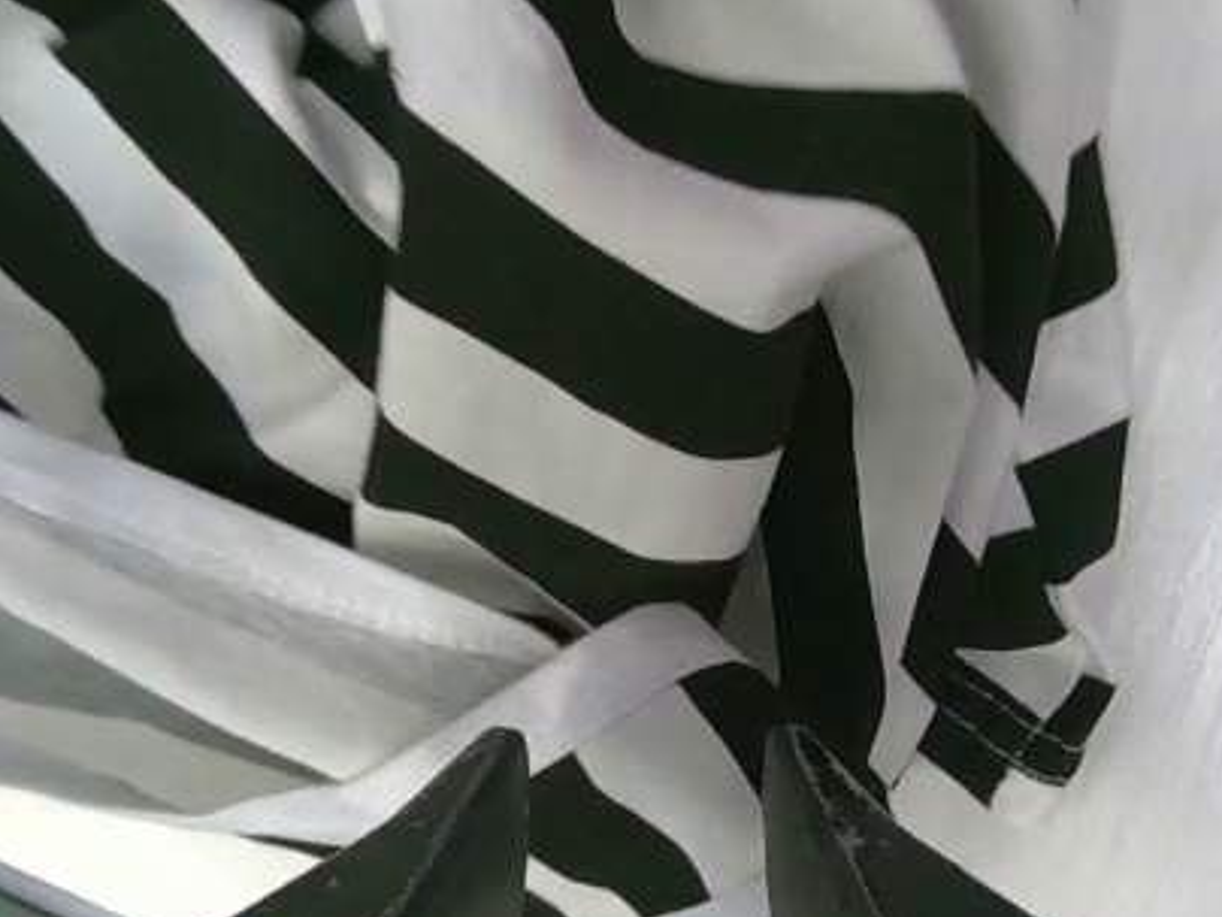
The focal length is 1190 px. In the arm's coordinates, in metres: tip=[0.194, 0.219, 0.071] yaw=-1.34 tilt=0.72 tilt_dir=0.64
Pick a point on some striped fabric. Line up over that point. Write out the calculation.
Striped fabric: pixel (591, 231)
Where the gripper would land: (677, 710)
Gap right in the picture ≈ -0.007 m
Gap up in the picture ≈ 0.062 m
Picture right, in the arm's axes = (cos(yaw), sin(yaw)) = (cos(-1.34), sin(-1.34)) = (0.229, -0.973)
Picture up, in the arm's axes = (-sin(yaw), cos(yaw)) = (0.973, 0.229)
Move = gap right · picture right + gap up · picture up = -0.007 · (0.229, -0.973) + 0.062 · (0.973, 0.229) = (0.059, 0.021) m
Goal = tip + move = (0.194, 0.219) + (0.059, 0.021) = (0.253, 0.240) m
Distance to move = √(0.059² + 0.021²) = 0.063 m
Lined up already (within 0.02 m)? 0.063 ≥ 0.02, so no
